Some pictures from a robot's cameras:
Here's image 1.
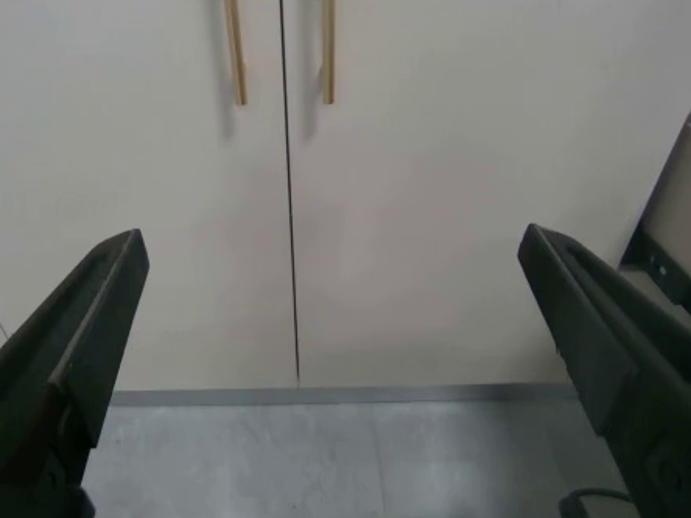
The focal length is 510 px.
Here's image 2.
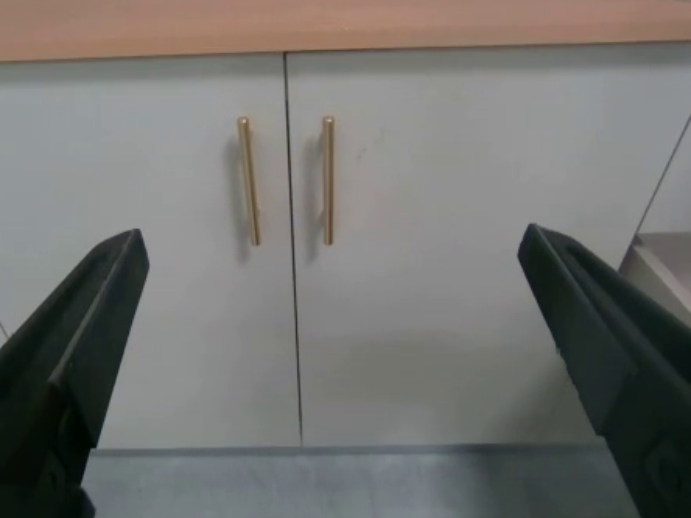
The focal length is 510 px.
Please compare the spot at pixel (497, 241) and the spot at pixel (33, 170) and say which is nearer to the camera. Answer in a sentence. Between the spot at pixel (497, 241) and the spot at pixel (33, 170), the one more in the foreground is the spot at pixel (33, 170).
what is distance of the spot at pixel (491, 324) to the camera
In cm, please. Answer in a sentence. The spot at pixel (491, 324) appears at a camera distance of 70 centimetres.
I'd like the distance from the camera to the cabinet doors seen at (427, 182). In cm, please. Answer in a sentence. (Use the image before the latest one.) The cabinet doors seen at (427, 182) sits 56 centimetres from the camera.
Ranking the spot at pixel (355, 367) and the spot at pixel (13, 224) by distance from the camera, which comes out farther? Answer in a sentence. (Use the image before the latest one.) Of the two, the spot at pixel (355, 367) and the spot at pixel (13, 224), the farther is the spot at pixel (355, 367).
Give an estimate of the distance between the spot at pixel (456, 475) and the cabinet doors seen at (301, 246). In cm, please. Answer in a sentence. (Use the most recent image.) The segment joining the spot at pixel (456, 475) and the cabinet doors seen at (301, 246) has a length of 60 centimetres.
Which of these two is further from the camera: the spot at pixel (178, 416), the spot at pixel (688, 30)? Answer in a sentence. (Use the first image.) Between the spot at pixel (178, 416) and the spot at pixel (688, 30), the one lying at greater depth is the spot at pixel (178, 416).
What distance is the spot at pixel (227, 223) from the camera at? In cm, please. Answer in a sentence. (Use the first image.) From the lens, the spot at pixel (227, 223) is about 57 centimetres away.
